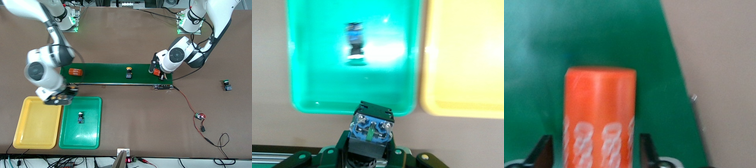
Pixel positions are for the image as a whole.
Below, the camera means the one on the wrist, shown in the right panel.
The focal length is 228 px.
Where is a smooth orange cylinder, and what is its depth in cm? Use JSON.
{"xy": [600, 114], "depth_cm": 12.7}
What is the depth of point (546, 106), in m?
0.168
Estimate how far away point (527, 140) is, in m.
0.168
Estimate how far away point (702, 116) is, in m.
0.263
